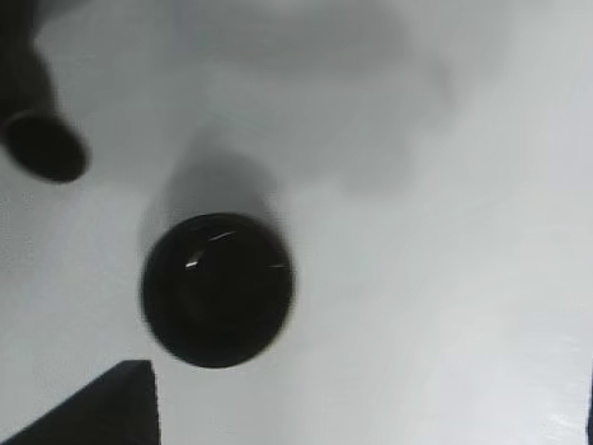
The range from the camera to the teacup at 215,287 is 0.25m.
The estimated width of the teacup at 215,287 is 0.06m.
